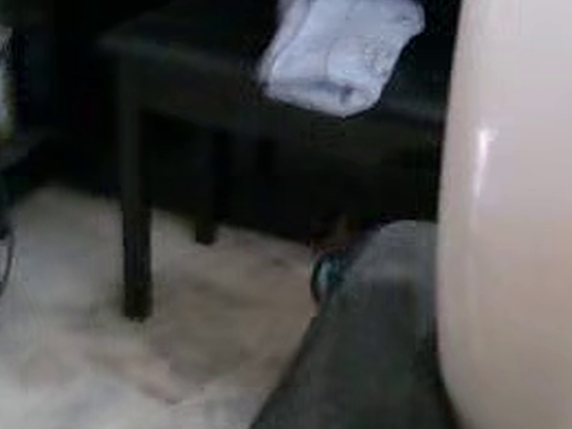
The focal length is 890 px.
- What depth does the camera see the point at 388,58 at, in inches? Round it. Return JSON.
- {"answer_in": 42}
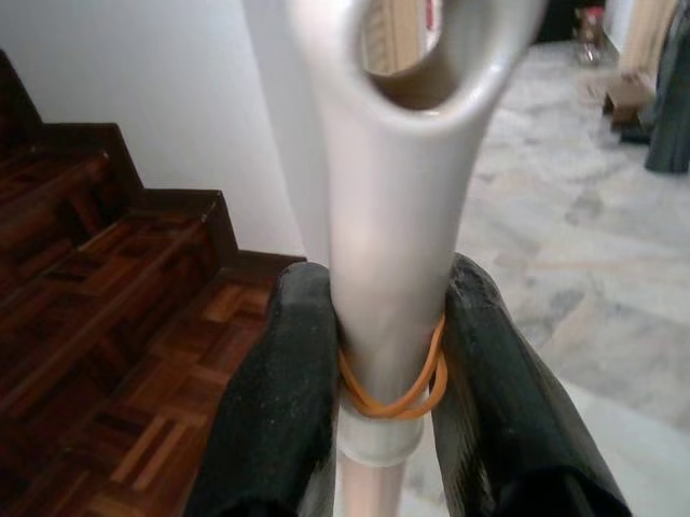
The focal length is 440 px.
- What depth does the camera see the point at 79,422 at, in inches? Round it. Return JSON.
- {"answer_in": 32}
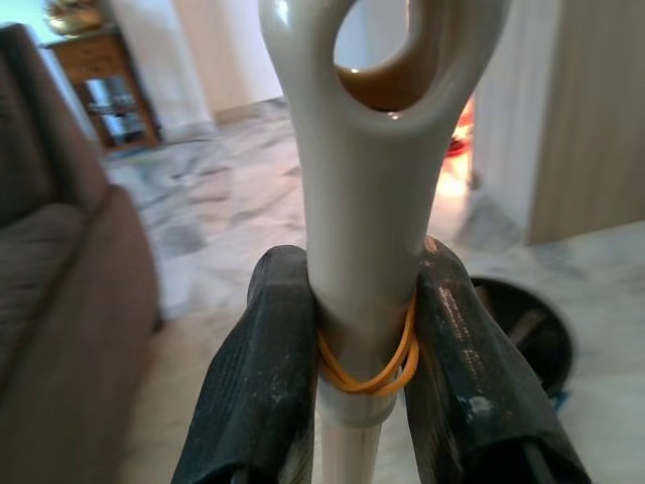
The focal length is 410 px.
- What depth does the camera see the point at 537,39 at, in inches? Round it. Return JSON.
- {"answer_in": 40}
